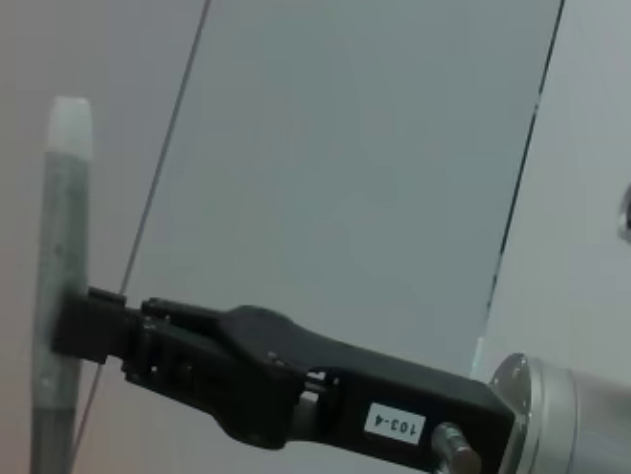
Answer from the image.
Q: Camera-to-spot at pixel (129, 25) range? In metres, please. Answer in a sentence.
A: Relative to the camera, the spot at pixel (129, 25) sits at a depth of 0.572 metres.
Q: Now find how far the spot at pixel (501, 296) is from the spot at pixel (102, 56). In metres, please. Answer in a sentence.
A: distance from the spot at pixel (102, 56) to the spot at pixel (501, 296) is roughly 0.463 metres
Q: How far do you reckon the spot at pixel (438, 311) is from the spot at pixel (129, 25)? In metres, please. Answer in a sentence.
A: The estimated distance from the spot at pixel (129, 25) to the spot at pixel (438, 311) is 0.375 metres.
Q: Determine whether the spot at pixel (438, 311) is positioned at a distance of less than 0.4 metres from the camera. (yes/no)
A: No.
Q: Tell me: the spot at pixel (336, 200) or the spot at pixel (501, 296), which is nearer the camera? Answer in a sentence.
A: Of the spot at pixel (336, 200) and the spot at pixel (501, 296), the one in front from the camera's view is the spot at pixel (336, 200).
